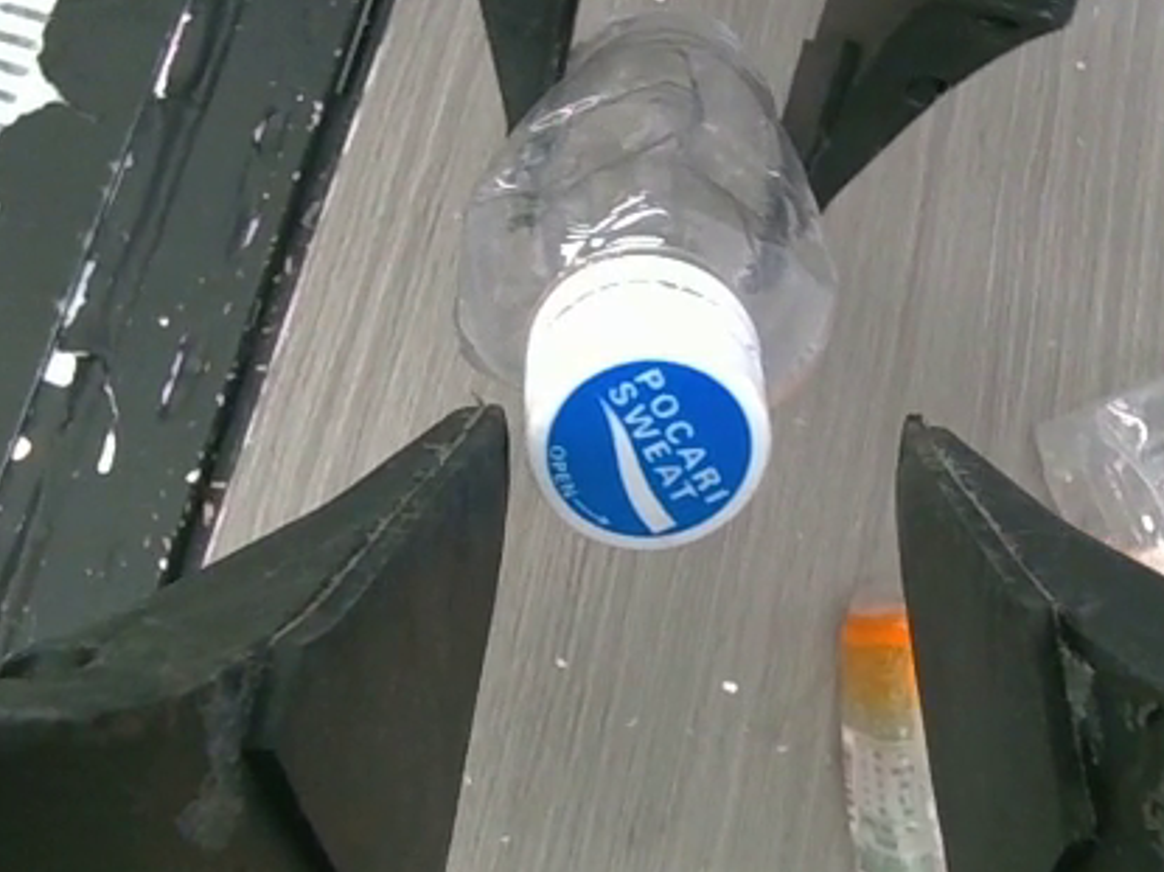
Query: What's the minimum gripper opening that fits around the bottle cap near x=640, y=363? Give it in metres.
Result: 0.028 m
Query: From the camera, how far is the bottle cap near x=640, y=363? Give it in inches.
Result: 5.5 in
